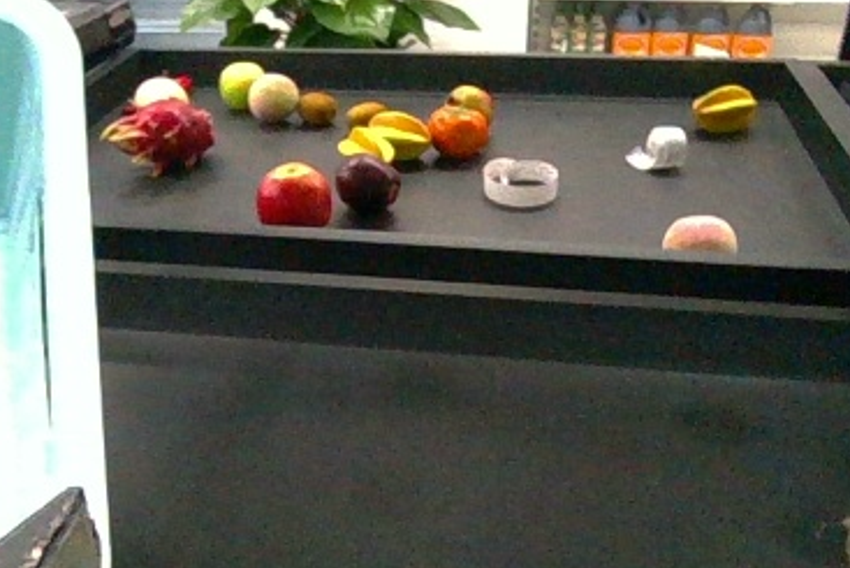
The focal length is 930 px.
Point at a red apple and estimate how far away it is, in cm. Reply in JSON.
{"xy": [292, 198], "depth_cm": 111.2}
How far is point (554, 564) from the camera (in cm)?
67.3
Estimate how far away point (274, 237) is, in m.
0.967
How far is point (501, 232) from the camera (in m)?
1.123
